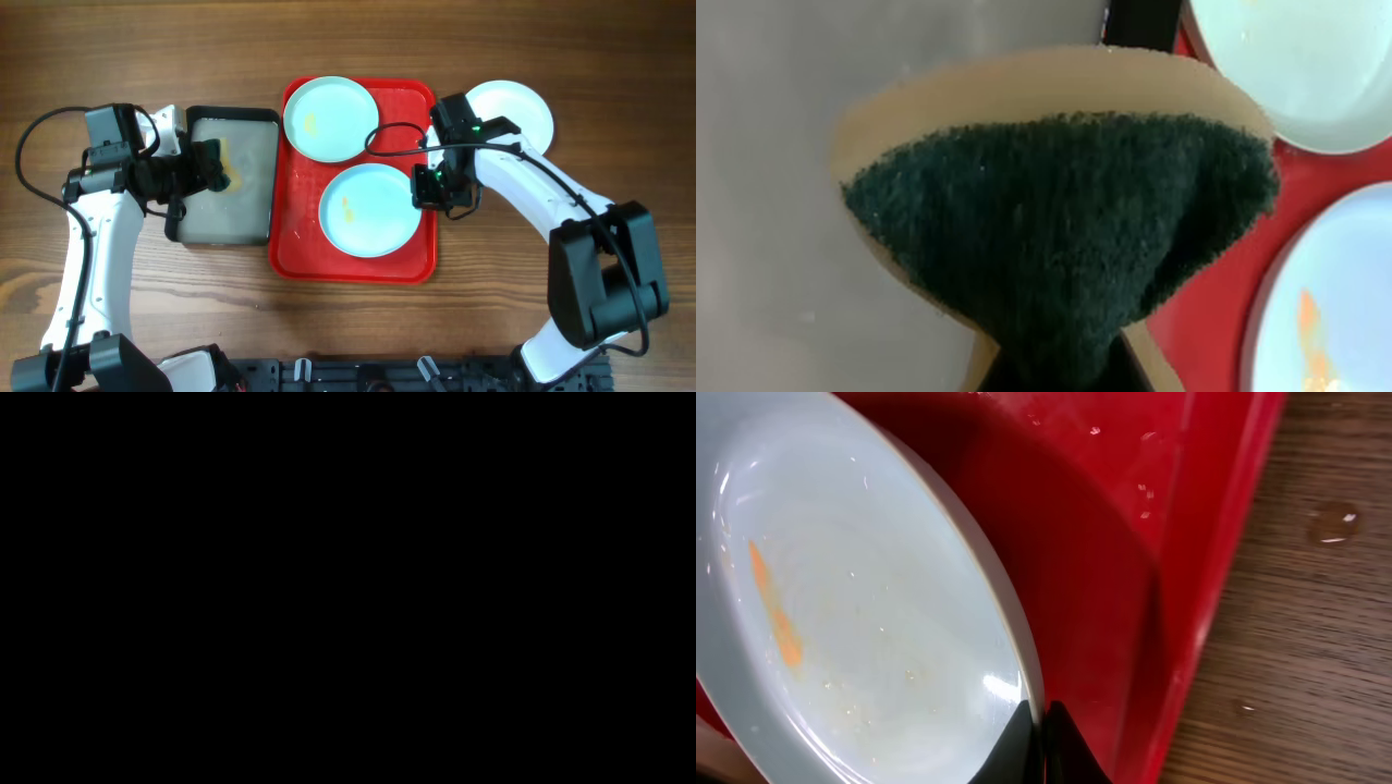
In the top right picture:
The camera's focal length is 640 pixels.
Question: Need depth of the spot at pixel (1238,42) from the camera. In cm, please. No need to be exact. Use a full sentence.
Answer: The z-distance from the camera to the spot at pixel (1238,42) is 28 cm.

Question: How much more remote from the camera is the spot at pixel (846,377) than the spot at pixel (1029,373) (cm)? No need to be exact. Use a full sentence.
Answer: The difference in camera distance, the spot at pixel (846,377) minus the spot at pixel (1029,373), is 14 cm.

Question: How far is the green-faced sponge at (1058,222) from me, looking through this camera (cm)? No need to be exact. Use a full sentence.
Answer: Seen from the camera, the green-faced sponge at (1058,222) lies at a depth of 7 cm.

Question: please estimate depth for the spot at pixel (1215,204)
In cm, please. No need to be exact. Use a full sentence.
Answer: The distance between the lens and the spot at pixel (1215,204) is 8 cm.

